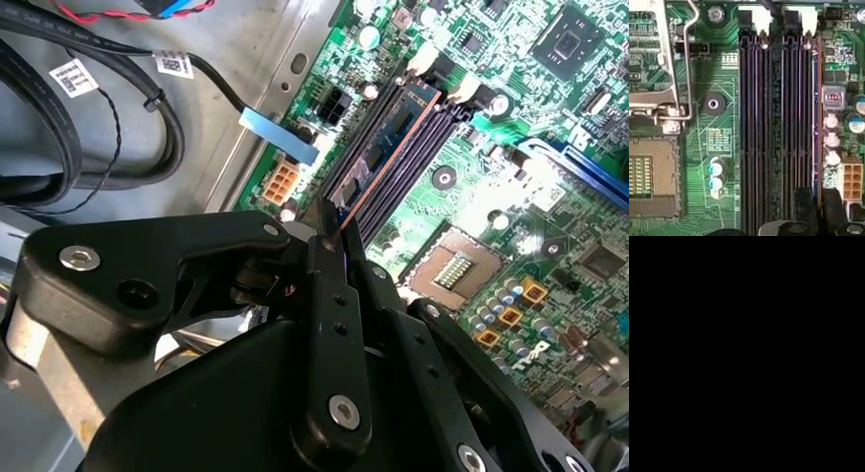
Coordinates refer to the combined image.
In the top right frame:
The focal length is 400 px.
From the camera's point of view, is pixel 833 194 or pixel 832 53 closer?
pixel 833 194

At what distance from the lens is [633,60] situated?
195 millimetres

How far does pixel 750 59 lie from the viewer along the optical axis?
186 millimetres

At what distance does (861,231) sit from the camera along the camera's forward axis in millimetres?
118

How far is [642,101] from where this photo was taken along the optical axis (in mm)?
193

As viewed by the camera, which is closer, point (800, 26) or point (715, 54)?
point (800, 26)

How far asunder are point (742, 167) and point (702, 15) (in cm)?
7.6

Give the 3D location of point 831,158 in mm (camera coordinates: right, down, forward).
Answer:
(40, 19, 185)

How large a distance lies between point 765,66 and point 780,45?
12 mm

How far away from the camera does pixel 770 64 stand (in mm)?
186

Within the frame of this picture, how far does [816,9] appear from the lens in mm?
181

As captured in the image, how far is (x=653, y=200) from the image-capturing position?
20.7 cm

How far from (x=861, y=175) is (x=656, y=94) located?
10.5 centimetres

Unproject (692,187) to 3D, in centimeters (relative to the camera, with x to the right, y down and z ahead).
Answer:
(-2.7, 3.5, 20.6)

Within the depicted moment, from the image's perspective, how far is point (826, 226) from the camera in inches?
5.20

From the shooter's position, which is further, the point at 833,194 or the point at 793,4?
the point at 793,4
